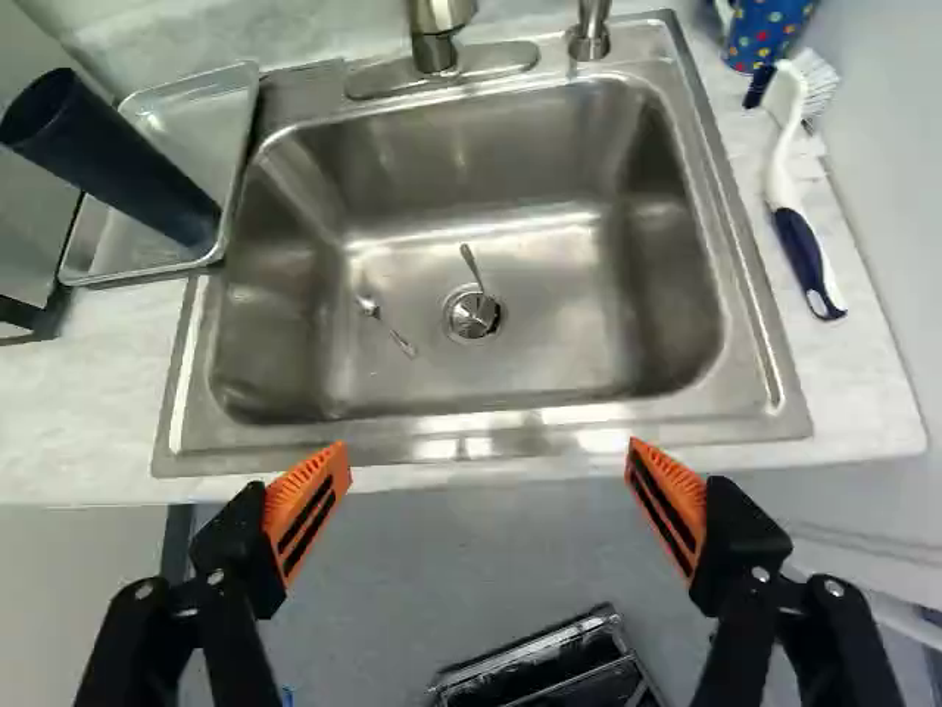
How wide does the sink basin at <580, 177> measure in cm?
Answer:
57.2 cm
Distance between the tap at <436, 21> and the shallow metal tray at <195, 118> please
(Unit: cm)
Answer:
39.1 cm
